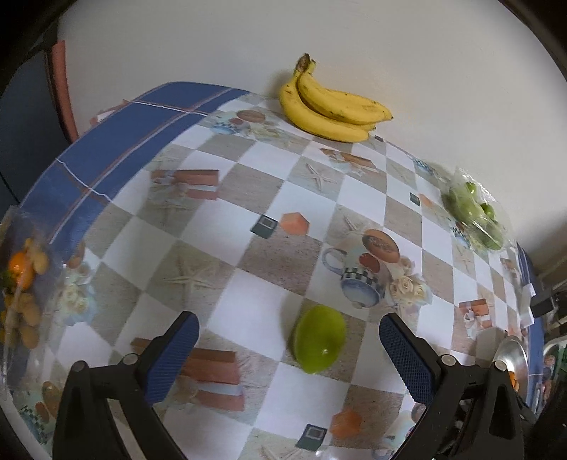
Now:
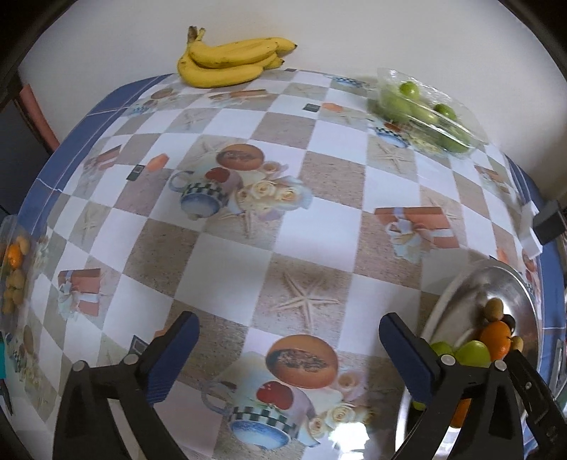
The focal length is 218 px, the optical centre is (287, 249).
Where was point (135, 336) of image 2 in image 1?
[309, 425]
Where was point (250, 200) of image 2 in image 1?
[399, 294]
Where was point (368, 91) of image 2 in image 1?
[438, 180]
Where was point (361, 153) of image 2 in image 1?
[449, 254]
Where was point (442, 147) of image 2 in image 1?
[485, 245]
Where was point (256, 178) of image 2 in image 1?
[399, 273]
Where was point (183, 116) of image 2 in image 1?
[304, 167]
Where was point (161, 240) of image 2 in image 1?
hidden
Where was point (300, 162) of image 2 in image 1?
[421, 260]
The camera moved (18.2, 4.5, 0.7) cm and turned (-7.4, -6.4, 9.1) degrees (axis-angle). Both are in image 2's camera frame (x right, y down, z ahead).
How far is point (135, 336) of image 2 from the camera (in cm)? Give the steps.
Same point in image 1: (309, 425)
Lens distortion: too large to triangulate
Depth by eye ~ 14.1 cm
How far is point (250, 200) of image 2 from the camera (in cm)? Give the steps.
Same point in image 1: (399, 294)
Lens distortion: too large to triangulate
Depth by eye ~ 19.3 cm
